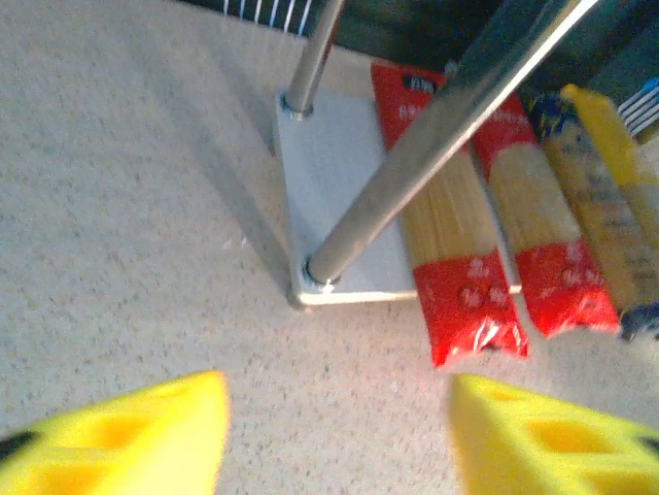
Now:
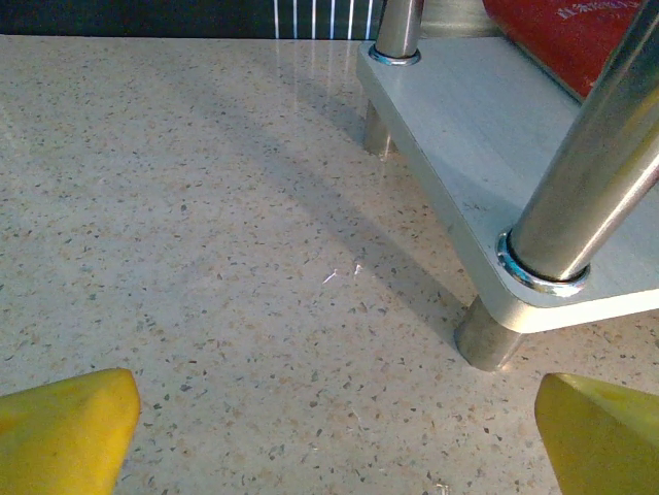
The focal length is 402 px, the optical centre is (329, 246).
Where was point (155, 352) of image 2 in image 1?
[118, 275]
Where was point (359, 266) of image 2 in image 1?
[245, 240]
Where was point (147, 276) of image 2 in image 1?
[112, 226]
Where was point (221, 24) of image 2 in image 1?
out of view
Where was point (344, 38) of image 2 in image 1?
[281, 28]
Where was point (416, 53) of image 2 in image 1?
[310, 108]
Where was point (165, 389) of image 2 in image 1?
[124, 297]
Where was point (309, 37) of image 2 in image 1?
[252, 19]
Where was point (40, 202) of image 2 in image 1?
[30, 153]
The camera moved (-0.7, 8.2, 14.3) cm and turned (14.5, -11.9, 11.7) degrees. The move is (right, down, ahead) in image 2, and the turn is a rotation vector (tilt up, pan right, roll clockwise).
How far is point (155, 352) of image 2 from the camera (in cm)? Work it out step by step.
Match in image 1: (118, 275)
Lens distortion: small
With the camera's turn undone = (118, 275) rotated by (-14.5, 11.9, -11.7) degrees = (226, 408)
Disparity in x = 226 − 155 = 71 px
Pixels from centre = 226 − 329 = -103 px
Depth = (focal length × move right − pixels from centre × move ahead) / disparity = (402 × (-0.7) − (-103) × 14.3) / 71 = (-281.4 − (-1472.9)) / 71 = 1191.5 / 71 = 16.8 cm
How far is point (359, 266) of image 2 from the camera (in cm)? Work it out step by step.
Match in image 1: (245, 240)
Lens distortion: small
With the camera's turn undone = (245, 240) rotated by (-14.5, 11.9, -11.7) degrees = (339, 351)
Disparity in y = 351 − 266 = 85 px
Pixels from centre = 351 − 246 = 105 px
Depth = (focal length × move down − pixels from centre × move ahead) / disparity = (402 × 8.2 − 105 × 14.3) / 85 = (3296.4 − 1501.5) / 85 = 1794.9 / 85 = 21.1 cm
